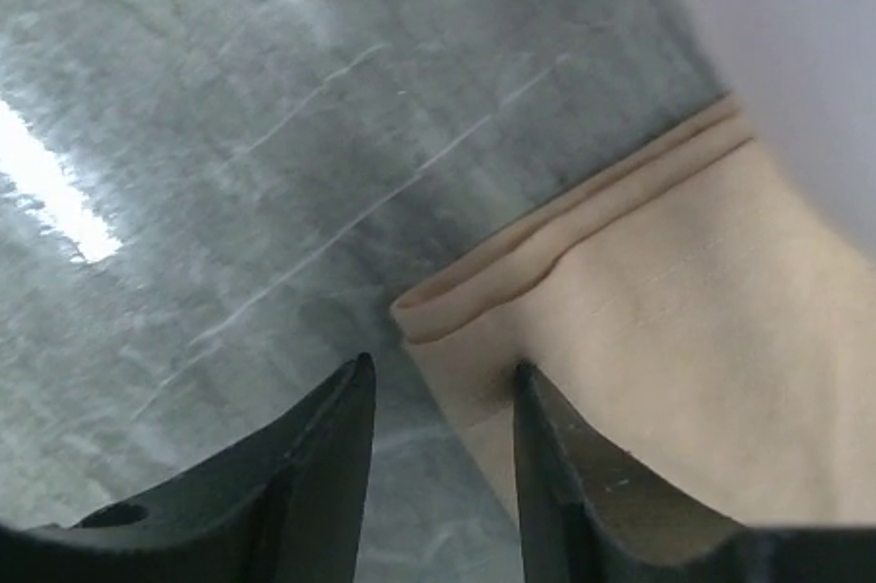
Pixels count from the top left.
Q: In a straight line, how far is the tan fabric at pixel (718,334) from the fingertips in inches? Answer in JSON.
A: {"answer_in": 2.5}
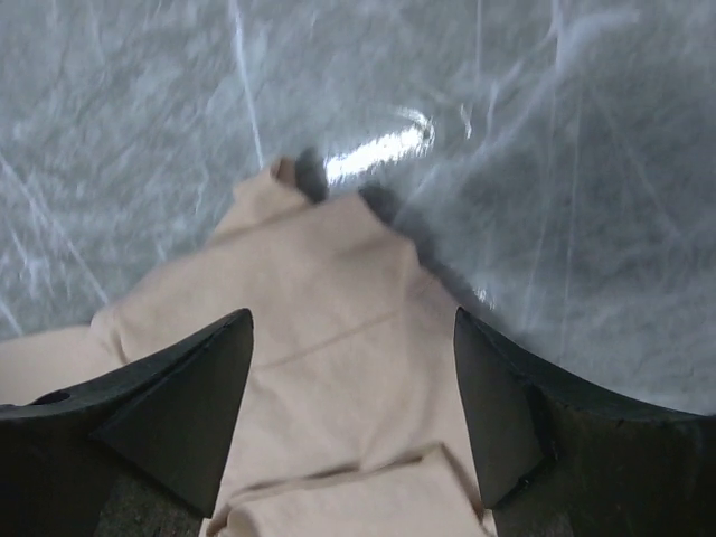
Q: In a straight line, how far is the tan cloth at pixel (351,388) from the fingertips in inches? Answer in JSON.
A: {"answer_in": 2.9}
